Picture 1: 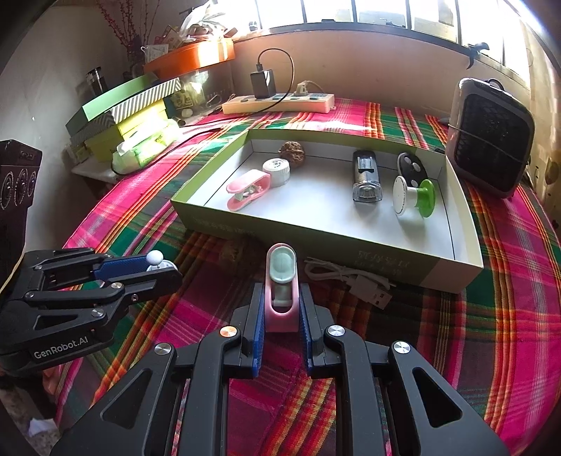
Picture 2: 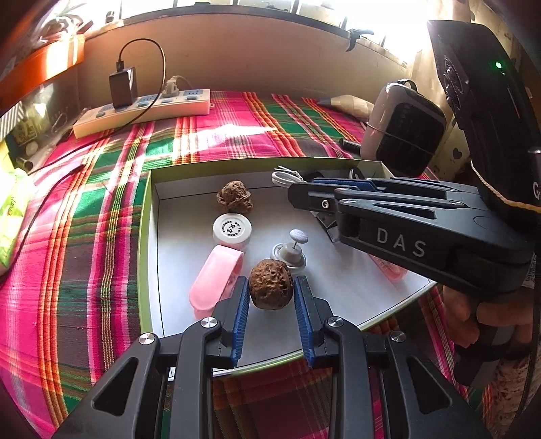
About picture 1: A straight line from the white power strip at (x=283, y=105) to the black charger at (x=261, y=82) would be 80 mm long.
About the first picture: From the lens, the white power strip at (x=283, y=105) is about 385 mm away.
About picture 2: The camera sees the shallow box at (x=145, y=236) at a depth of 114 mm.
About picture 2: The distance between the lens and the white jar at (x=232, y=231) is 138 mm.
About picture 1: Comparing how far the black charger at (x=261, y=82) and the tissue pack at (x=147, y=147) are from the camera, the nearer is the tissue pack.
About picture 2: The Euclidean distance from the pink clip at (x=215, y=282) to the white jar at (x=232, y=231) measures 40 mm.
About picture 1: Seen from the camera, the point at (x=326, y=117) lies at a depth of 345 mm.
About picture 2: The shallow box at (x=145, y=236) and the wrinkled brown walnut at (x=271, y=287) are 83 mm apart.
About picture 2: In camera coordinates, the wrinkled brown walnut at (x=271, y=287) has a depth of 108 mm.
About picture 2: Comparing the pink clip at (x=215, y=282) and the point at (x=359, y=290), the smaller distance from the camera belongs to the pink clip at (x=215, y=282).
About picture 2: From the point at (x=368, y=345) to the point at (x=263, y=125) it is 304 mm.
